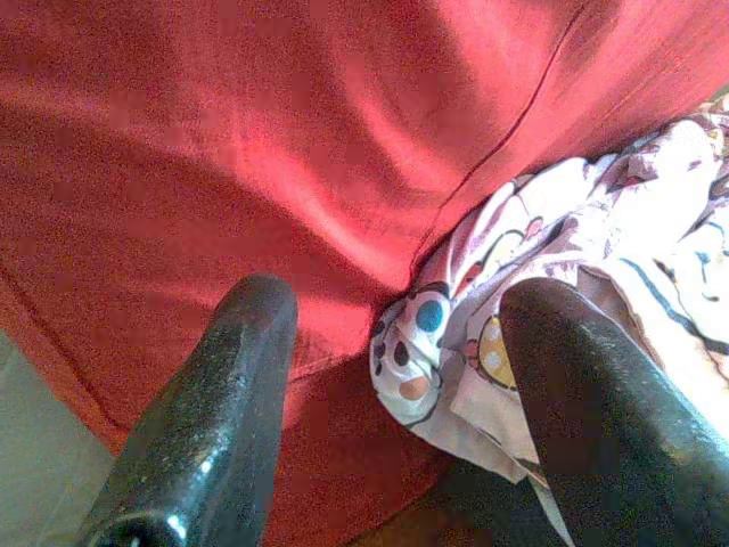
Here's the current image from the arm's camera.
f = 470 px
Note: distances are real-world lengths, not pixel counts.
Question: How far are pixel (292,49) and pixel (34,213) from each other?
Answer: Around 9.5 cm.

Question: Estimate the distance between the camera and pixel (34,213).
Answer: Around 14.3 cm.

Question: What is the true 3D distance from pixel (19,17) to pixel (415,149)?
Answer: Around 15.1 cm.

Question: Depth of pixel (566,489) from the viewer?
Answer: Around 7.7 cm.

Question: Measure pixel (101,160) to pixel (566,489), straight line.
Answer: Around 14.2 cm.

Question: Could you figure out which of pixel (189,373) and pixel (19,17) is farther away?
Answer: Pixel (19,17).

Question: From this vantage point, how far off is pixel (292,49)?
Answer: Around 13.4 cm.

